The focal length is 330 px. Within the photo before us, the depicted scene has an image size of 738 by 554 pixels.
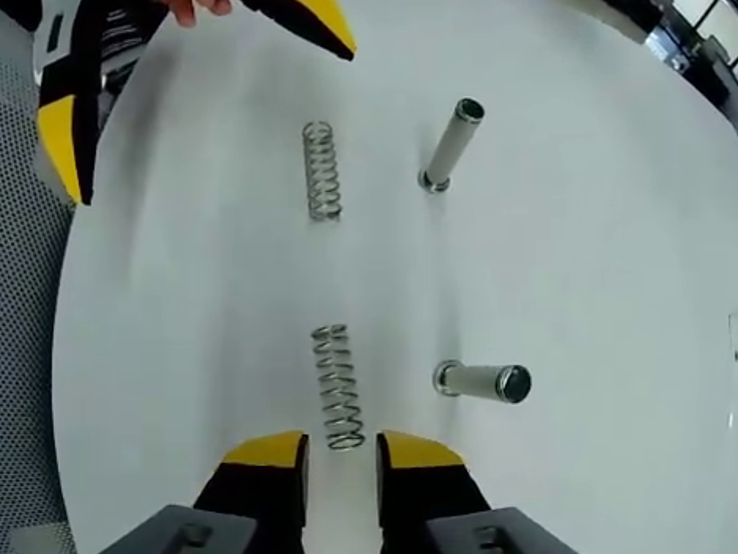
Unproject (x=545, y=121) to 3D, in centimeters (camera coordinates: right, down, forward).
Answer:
(13.0, -11.1, 19.8)

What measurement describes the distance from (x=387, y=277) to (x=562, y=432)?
0.124 m

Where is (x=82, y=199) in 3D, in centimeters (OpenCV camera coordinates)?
(-10.7, -3.2, 8.9)

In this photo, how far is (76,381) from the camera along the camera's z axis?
11.9cm

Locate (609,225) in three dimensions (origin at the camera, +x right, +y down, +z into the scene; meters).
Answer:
(0.163, -0.036, 0.180)

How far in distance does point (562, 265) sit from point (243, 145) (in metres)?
0.189

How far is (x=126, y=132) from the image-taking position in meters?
0.163

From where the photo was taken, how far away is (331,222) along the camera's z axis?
0.156 m

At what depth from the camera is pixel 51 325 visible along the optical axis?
0.462ft

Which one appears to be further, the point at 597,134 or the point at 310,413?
the point at 597,134

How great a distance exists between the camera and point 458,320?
149mm

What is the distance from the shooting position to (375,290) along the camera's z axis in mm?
149

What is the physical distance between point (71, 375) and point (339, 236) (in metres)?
0.164

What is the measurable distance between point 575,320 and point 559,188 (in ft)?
0.270

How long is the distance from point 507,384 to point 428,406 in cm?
5.8

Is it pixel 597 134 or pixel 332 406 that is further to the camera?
pixel 597 134

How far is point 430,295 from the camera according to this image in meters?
0.151

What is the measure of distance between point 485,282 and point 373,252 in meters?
0.056

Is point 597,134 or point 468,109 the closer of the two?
point 468,109

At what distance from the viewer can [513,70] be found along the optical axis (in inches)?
8.37

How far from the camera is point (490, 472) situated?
0.130m
